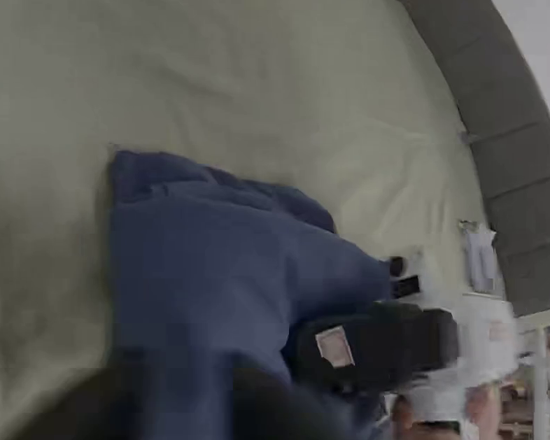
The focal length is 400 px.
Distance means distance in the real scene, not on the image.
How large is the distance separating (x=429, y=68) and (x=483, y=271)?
54.6 centimetres

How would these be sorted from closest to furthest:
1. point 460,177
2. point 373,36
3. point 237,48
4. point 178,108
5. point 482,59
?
1. point 178,108
2. point 237,48
3. point 373,36
4. point 460,177
5. point 482,59

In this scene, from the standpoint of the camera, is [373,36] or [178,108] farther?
[373,36]

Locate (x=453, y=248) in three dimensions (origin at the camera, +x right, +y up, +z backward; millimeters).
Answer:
(331, -55, -695)

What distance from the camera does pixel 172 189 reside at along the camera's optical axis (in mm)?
179

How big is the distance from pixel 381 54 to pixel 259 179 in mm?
528

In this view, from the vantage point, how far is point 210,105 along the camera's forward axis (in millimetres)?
229

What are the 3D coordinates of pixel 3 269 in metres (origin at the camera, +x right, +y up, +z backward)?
(-0.093, -0.019, -0.115)

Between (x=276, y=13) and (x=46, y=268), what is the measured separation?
12.99 inches

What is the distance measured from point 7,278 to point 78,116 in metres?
0.078

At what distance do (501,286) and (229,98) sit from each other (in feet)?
3.140

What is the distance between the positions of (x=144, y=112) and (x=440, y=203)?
61.3 centimetres

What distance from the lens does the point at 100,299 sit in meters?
0.145

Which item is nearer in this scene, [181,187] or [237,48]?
[181,187]

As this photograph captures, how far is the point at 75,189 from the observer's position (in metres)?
0.145

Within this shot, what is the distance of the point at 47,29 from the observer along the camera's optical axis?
0.148m

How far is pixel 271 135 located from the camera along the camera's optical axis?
0.277 m

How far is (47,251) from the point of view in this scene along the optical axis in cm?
13.0

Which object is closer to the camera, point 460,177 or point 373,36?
point 373,36

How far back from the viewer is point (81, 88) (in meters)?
0.158

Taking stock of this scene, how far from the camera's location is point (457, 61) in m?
1.091

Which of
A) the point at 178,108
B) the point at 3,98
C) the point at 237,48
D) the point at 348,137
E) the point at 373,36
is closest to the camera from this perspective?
the point at 3,98

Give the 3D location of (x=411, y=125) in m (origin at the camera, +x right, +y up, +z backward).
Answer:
(0.235, 0.154, -0.644)
